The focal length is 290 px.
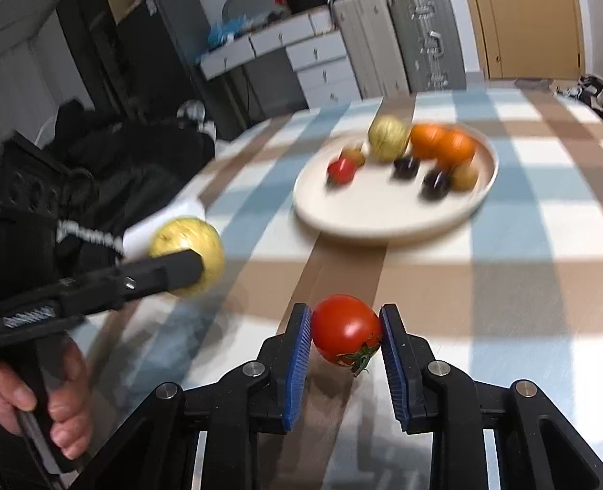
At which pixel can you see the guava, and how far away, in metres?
[184,232], 0.163 metres

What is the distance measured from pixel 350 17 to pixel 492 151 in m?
1.704

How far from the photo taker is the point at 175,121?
927 millimetres

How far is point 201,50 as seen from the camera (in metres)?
2.000

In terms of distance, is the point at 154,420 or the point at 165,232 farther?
the point at 165,232

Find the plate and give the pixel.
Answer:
(378,220)

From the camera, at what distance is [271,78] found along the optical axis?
7.661 feet

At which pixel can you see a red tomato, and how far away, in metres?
[346, 332], 0.114 metres

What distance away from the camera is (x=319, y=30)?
4.964ft

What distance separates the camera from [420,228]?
212mm

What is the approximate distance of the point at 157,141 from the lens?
80.7 centimetres

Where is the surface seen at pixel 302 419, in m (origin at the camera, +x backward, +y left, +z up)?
(-0.163, 0.003, -0.111)

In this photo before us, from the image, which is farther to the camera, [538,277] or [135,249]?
[135,249]

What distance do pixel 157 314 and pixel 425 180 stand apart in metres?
0.316

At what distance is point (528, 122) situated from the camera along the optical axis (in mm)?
301

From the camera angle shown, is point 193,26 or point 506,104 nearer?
point 506,104

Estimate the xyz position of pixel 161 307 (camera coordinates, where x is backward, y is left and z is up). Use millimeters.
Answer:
(-304, 163, -70)

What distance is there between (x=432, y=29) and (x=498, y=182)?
163.2 cm

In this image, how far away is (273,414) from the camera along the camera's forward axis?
0.068m

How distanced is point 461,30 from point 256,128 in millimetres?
2260
